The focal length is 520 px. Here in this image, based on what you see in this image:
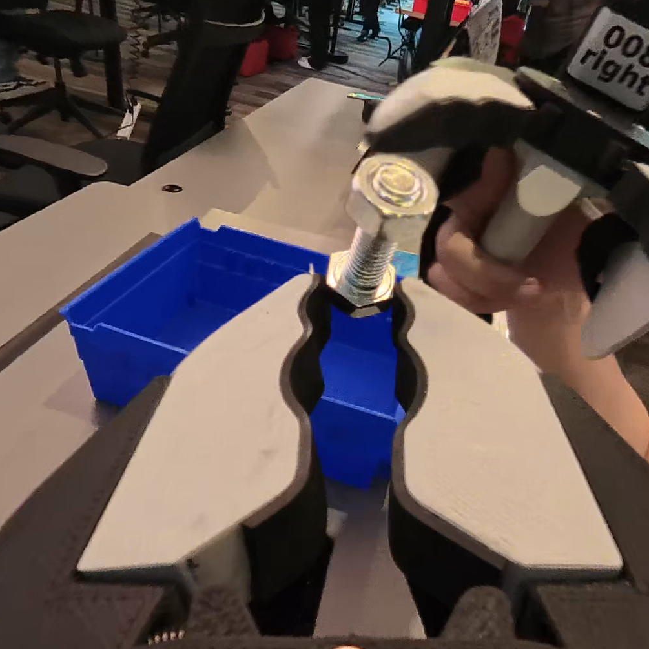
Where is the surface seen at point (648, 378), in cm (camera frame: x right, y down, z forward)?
(118.8, 20.0, 180.5)

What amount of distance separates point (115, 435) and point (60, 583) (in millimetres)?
24

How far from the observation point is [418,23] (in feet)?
11.908

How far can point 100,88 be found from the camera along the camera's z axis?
359.9cm

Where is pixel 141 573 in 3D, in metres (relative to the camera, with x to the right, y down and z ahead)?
(-0.022, 0.030, 0.066)

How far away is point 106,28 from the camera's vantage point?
268.4 cm

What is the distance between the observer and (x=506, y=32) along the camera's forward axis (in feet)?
13.695

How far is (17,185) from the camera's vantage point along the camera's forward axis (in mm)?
1316

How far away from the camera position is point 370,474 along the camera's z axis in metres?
0.432

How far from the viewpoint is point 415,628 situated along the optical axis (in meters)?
0.363

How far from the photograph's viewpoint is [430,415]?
0.278 feet

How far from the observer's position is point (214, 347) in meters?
0.103

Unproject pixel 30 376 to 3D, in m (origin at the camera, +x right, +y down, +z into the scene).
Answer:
(-0.269, 0.048, 0.509)
